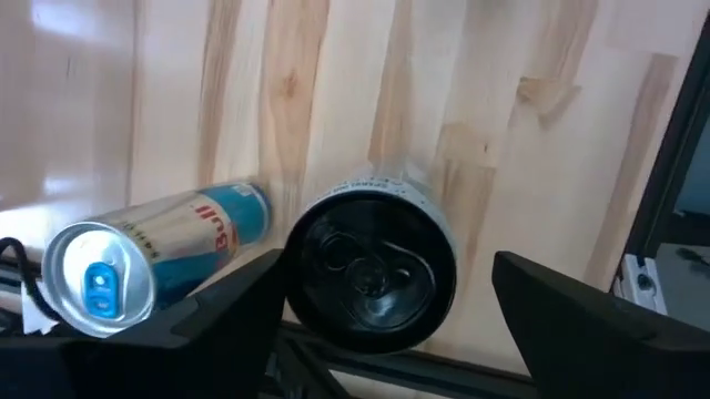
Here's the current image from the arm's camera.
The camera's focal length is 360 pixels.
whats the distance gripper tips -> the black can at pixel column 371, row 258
0.007 m

